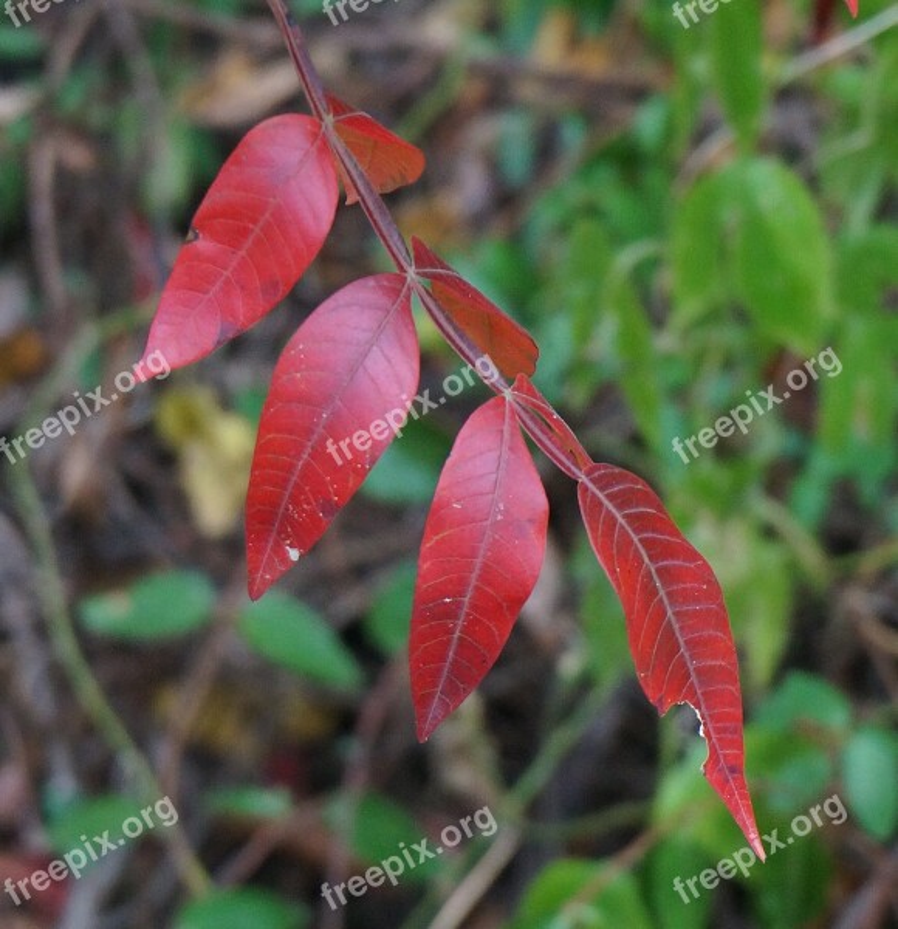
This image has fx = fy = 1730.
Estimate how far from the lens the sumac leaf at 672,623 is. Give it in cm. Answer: 27.4 centimetres
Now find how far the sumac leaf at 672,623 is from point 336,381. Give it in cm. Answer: 6.6 centimetres
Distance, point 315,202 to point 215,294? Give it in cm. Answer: 2.4 centimetres
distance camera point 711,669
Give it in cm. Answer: 27.3 centimetres
